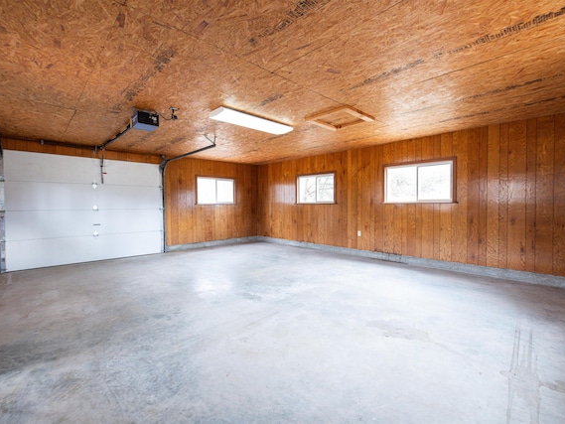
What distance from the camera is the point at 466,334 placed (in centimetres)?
248

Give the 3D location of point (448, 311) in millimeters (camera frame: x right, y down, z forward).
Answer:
(1828, 1094, 3001)

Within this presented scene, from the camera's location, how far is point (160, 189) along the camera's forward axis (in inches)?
270

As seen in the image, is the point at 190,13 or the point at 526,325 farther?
the point at 526,325

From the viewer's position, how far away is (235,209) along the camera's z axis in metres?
8.47

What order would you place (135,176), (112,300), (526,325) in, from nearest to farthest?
(526,325)
(112,300)
(135,176)

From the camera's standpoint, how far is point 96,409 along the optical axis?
1584 millimetres

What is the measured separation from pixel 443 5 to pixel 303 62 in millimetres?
1099

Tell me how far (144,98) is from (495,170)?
527cm

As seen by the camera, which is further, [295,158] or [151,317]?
[295,158]

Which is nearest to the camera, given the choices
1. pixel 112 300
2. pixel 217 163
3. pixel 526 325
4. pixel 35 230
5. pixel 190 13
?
pixel 190 13

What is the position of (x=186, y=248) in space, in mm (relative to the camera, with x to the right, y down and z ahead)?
(-2592, 991, 7328)

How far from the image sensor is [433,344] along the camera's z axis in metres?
2.31

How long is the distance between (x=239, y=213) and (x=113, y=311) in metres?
5.64

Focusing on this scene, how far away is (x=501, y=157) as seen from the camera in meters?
4.34

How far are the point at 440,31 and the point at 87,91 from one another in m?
3.48

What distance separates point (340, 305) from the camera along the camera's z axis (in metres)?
3.21

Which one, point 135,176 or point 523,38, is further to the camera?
point 135,176

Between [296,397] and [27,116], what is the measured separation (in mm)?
4909

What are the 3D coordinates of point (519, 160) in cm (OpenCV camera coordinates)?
(365, -79, 419)

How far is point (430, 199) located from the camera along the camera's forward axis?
5196 millimetres

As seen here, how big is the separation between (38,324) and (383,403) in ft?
10.7

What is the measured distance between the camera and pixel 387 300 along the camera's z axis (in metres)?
3.36
